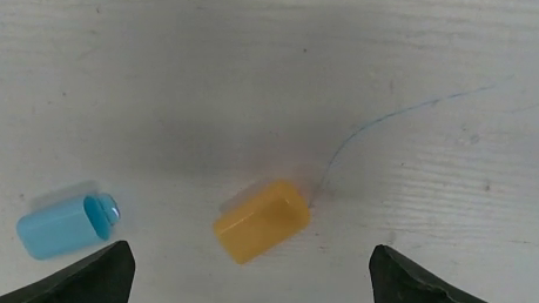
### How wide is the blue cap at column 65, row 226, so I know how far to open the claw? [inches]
~1.0 inches

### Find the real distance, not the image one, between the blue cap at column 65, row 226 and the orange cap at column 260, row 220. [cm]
~9.1 centimetres

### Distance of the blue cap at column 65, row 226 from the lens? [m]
~0.211 metres

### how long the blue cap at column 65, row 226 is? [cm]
~4.7 centimetres

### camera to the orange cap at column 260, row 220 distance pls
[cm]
~20.0 centimetres

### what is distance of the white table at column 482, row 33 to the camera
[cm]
~17.8 centimetres

